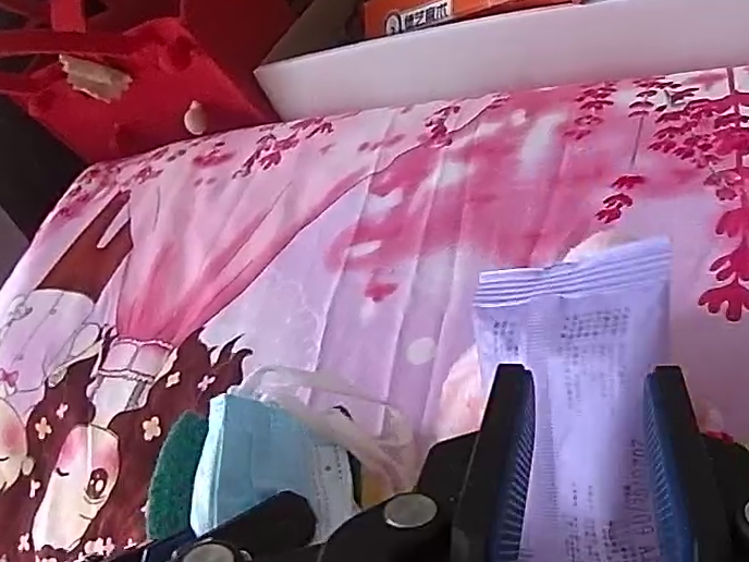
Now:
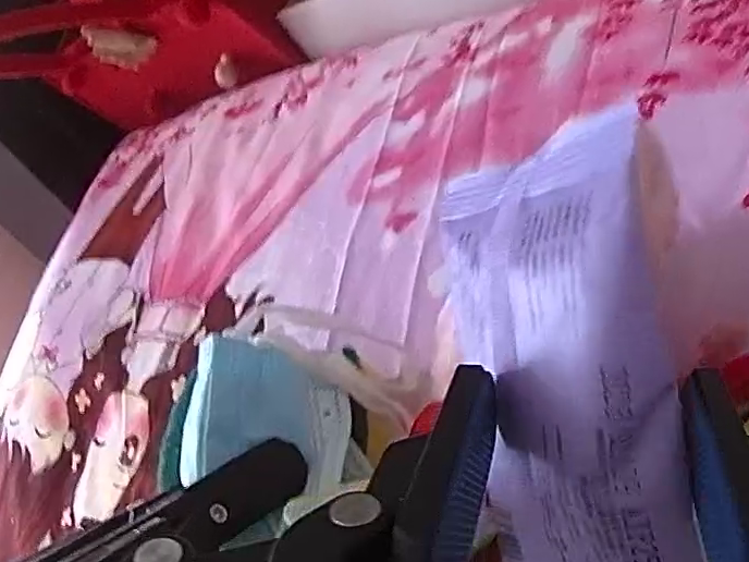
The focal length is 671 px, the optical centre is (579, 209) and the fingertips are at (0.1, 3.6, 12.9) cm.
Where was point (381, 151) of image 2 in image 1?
[359, 222]
